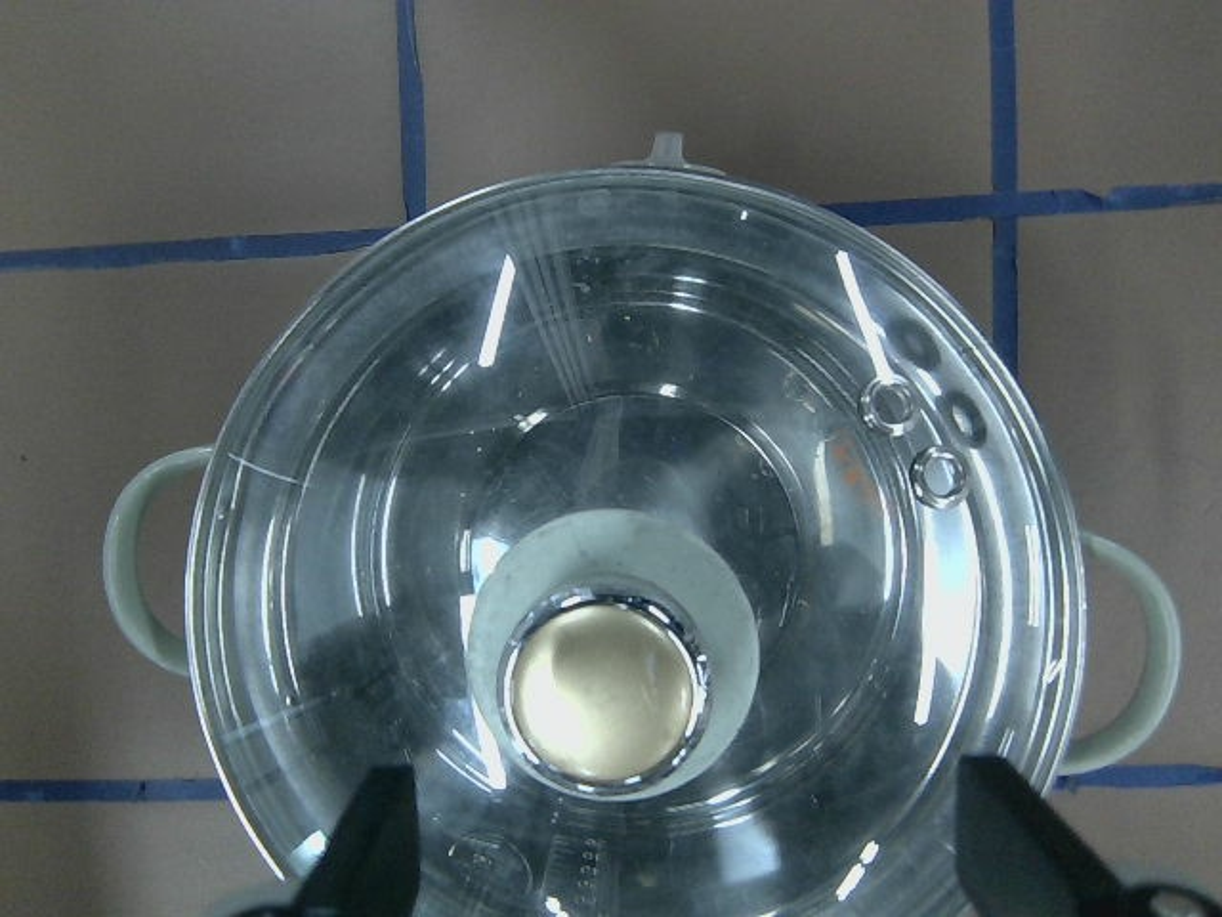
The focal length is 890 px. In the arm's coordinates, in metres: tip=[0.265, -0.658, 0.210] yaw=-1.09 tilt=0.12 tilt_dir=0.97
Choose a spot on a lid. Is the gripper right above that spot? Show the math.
Lid: at (718, 639)
Where the gripper would land: (679, 757)
Offset right in the picture ≈ 0.008 m
Offset up in the picture ≈ 0.020 m
Picture right, in the arm's axes = (cos(yaw), sin(yaw)) = (cos(-1.09), sin(-1.09)) = (0.462, -0.887)
Picture up, in the arm's axes = (-sin(yaw), cos(yaw)) = (0.887, 0.462)
Move = offset right × picture right + offset up × picture up = 0.008 × (0.462, -0.887) + 0.020 × (0.887, 0.462) = (0.021, 0.002) m
Target = tip + move = (0.265, -0.658) + (0.021, 0.002) = (0.286, -0.656) m
Distance to move = √(0.021² + 0.002²) = 0.021 m
Lined up (within 0.02 m)? 0.021 ≥ 0.02, so no
